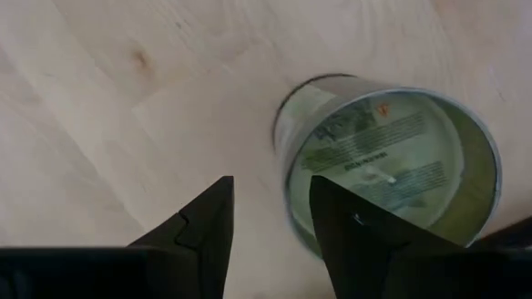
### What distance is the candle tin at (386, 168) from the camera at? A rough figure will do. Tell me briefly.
It's about 14 cm away.

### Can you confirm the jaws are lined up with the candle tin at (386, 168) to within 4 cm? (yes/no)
No

